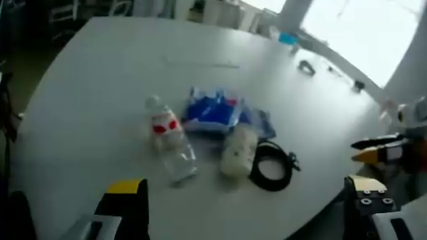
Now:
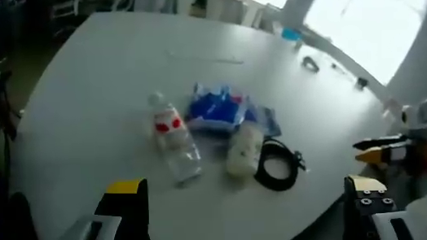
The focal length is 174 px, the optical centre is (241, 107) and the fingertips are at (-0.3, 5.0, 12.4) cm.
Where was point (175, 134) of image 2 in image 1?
[171, 135]
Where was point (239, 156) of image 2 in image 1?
[233, 156]
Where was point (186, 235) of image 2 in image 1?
[181, 233]
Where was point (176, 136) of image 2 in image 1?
[172, 137]
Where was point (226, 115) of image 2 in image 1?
[220, 118]
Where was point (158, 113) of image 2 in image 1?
[155, 115]
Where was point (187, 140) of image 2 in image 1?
[183, 141]
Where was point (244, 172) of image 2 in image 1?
[237, 172]
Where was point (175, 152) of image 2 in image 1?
[171, 153]
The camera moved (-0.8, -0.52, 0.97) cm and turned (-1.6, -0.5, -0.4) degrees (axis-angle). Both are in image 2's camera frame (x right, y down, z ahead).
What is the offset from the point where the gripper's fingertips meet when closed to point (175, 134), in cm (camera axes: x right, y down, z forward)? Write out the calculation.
Match in image 1: (171, 135)
Lens distortion: small
With the camera's turn undone = (171, 135) rotated by (1.6, 0.5, 0.4) degrees = (173, 129)
Parallax in y = 129 - 134 = -5 px, too small to triangulate
Depth ≈ 25.5 cm
Right of the camera ≈ -10.3 cm
Down from the camera ≈ 4.2 cm
Offset = (right, down, depth) - fingertips = (-10.3, 4.2, 25.5) - (-0.3, 5.0, 12.4) = (-10.0, -0.8, 13.1) cm
Would the fingertips close on that exact spot? no
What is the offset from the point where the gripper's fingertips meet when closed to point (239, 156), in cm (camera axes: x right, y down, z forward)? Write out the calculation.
Match in image 1: (233, 156)
Lens distortion: small
With the camera's turn undone = (233, 156) rotated by (1.6, 0.5, 0.4) degrees = (234, 151)
Parallax in x = 234 - 239 = -5 px, too small to triangulate
Depth ≈ 27.0 cm
Right of the camera ≈ -0.3 cm
Down from the camera ≈ 7.9 cm
Offset = (right, down, depth) - fingertips = (-0.3, 7.9, 27.0) - (-0.3, 5.0, 12.4) = (0.0, 2.9, 14.6) cm
Would the fingertips close on that exact spot? no
